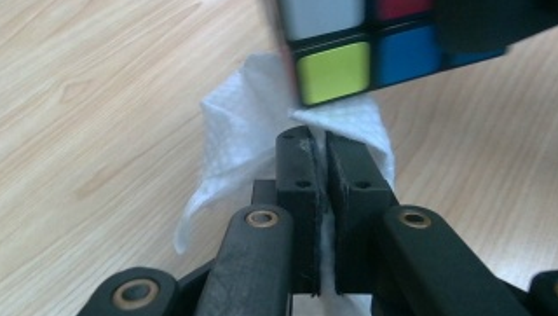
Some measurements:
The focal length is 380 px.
**Question:** What is the distance between the camera and the cube at pixel [347, 16]? Tell me briefly.
**Answer:** Somewhere near 7.9 cm.

**Question:** Compare the depth of the spot at [77, 74] and the spot at [161, 206]; which is closer to the camera? Tell me briefly.
**Answer:** That would be the spot at [161, 206].

**Question:** Check whether the spot at [506, 86] lies at a greater depth than the spot at [283, 240].
**Answer:** Yes

**Question:** The cube at pixel [347, 16] is how far from the spot at [77, 74]? Tell me briefly.
**Answer:** They're about 19.9 cm apart.

**Question:** Which of the spot at [482, 114] and the spot at [37, 257] is the camera farther from? Tell me briefly.
**Answer:** The more distant is the spot at [482, 114].

**Question:** What's the range from the camera to the spot at [529, 203]? Tell me briefly.
**Answer:** I'd say 19.3 cm.

**Question:** Straight-line distance, the spot at [161, 206] to the spot at [529, 203]? Tell me briefly.
**Answer:** 18.6 cm or so.

